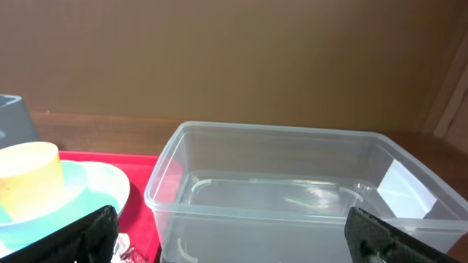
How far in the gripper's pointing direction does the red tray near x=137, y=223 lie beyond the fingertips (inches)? 6.2 in
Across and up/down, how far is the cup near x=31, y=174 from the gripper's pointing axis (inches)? 8.7 in to the left, 3.2 in down
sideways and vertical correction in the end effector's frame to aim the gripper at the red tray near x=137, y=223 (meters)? 0.125 m to the left, 0.169 m down
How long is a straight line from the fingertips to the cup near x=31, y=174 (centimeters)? 27.5 cm
